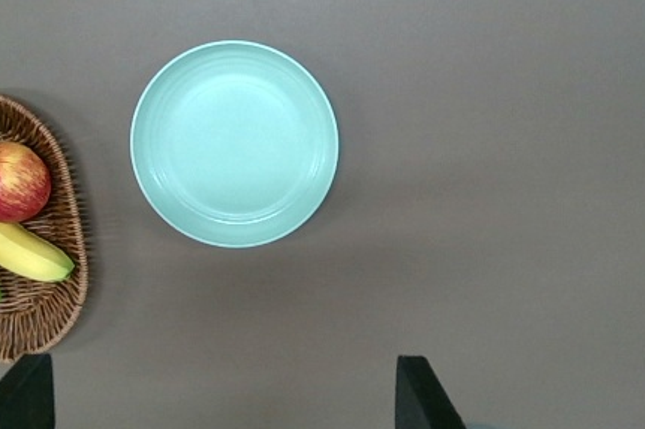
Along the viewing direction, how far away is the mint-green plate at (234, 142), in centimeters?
about 56.9 cm
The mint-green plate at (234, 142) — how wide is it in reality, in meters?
about 0.198 m
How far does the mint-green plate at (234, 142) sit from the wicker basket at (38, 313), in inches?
about 10.7 in
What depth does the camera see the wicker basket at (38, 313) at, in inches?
about 23.5 in
